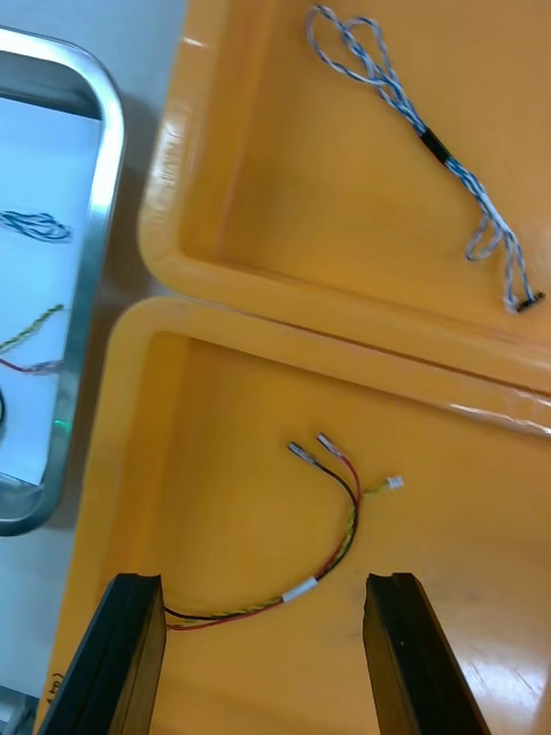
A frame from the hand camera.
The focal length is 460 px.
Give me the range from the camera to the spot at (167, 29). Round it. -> The spot at (167, 29) sits about 9 inches away.
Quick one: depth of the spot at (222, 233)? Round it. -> Maybe 10 inches.
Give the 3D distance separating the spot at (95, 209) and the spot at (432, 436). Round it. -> approx 8 inches
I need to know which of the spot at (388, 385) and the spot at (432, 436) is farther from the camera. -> My answer is the spot at (432, 436).
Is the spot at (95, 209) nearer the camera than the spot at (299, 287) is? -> no
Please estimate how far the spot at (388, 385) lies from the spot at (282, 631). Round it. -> roughly 7 inches
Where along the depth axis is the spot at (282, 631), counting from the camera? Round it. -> 11 inches.
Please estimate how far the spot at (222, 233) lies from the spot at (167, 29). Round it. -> About 4 inches.
